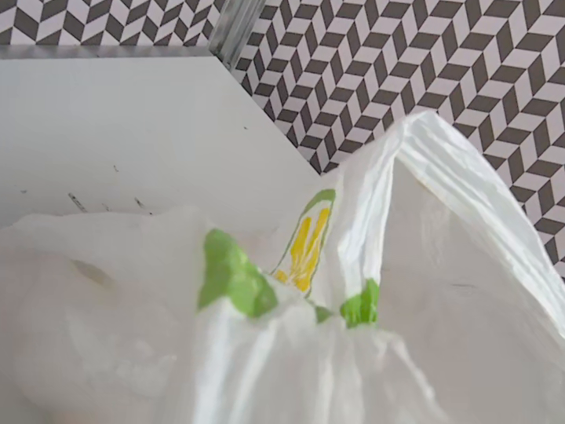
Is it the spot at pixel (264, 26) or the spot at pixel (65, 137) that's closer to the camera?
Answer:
The spot at pixel (65, 137).
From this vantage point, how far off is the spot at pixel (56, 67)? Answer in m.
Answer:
0.555 m.
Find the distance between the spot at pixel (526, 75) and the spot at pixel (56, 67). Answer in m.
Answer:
0.490 m.
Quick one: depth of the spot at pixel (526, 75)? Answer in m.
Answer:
0.572 m.
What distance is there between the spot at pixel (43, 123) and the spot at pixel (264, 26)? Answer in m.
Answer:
0.347 m.
